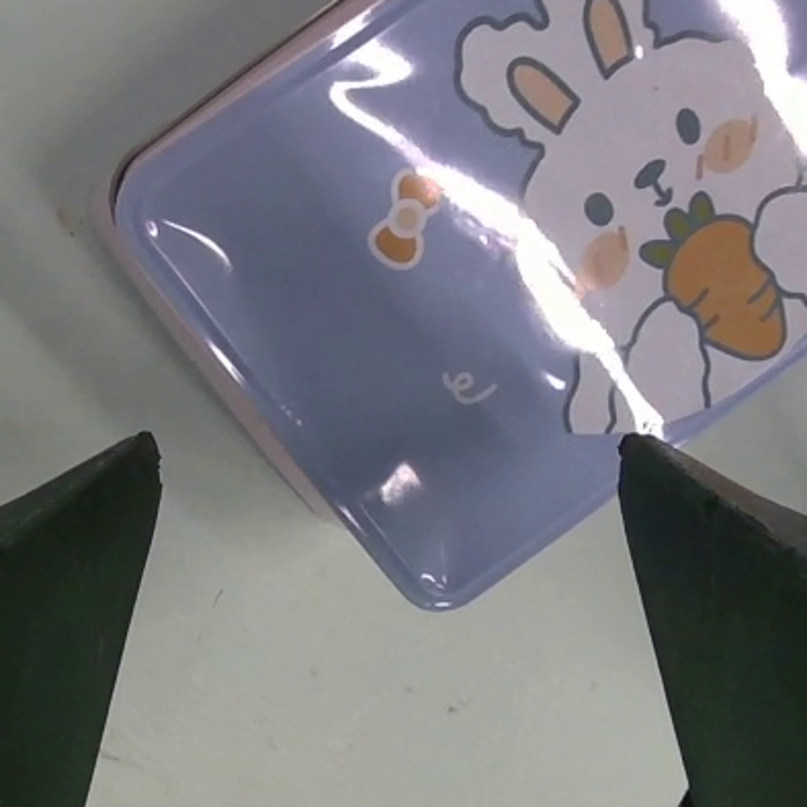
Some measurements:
Input: The rabbit-printed tin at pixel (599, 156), relative to the gripper: left side or right side? Answer in JSON.
Output: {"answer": "right"}
Input: how much distance between gripper fingers and the white rabbit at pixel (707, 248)
I need it in m. Answer in JSON.
Output: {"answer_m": 0.082}
Input: Along the approach direction, how far must the gripper still advance to reach the rabbit-printed tin (m)? Answer in JSON.
Output: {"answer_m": 0.050}
